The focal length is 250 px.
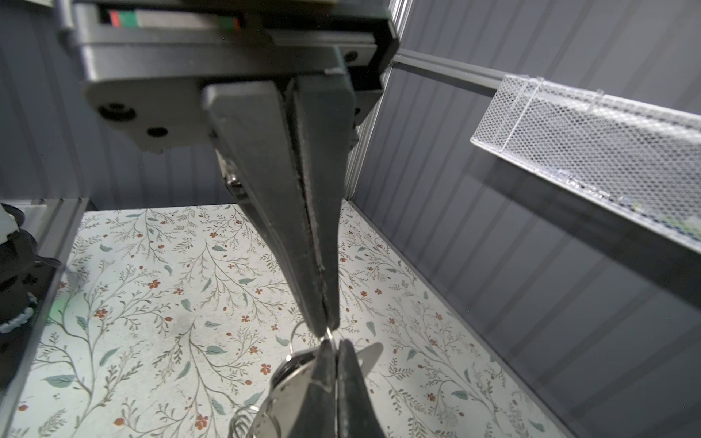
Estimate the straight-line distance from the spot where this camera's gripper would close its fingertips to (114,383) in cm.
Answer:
40.5

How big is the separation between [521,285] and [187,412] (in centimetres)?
60.8

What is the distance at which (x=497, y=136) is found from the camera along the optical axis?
0.416 m

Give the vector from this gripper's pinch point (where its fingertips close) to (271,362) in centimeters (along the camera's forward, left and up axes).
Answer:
(29.9, 10.5, -17.4)

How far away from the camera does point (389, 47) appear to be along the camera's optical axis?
0.316 ft

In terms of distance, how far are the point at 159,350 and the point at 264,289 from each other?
184 millimetres

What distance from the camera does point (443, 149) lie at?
0.627m

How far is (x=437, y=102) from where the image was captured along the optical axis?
632mm

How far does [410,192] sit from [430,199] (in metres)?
0.071

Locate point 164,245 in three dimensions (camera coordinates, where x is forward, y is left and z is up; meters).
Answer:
(0.528, 0.370, -0.066)

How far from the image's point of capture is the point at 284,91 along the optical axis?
0.078 meters

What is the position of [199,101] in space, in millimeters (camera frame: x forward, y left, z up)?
(72, 41, 31)

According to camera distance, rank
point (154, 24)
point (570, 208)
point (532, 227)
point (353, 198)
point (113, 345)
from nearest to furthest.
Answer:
point (154, 24)
point (113, 345)
point (570, 208)
point (532, 227)
point (353, 198)

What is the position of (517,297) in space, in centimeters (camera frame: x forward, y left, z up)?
(50.8, -37.3, -16.4)

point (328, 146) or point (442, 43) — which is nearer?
point (328, 146)

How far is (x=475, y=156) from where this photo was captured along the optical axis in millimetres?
560

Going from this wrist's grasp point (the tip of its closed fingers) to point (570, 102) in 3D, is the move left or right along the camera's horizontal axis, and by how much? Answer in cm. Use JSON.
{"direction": "right", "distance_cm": 33.7}

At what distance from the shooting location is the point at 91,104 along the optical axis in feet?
0.199

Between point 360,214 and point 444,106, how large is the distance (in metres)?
0.406

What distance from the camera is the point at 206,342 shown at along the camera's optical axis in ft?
1.294

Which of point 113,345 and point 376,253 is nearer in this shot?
point 113,345

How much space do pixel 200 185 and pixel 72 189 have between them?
261mm

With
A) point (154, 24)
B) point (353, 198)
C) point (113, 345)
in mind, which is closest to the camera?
point (154, 24)

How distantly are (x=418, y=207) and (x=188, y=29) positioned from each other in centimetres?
69.9

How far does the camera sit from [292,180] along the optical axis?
7.6cm

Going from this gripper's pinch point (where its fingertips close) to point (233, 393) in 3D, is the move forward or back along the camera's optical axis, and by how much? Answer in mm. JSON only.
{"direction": "forward", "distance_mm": 254}

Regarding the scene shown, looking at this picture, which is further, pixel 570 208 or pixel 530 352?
pixel 530 352
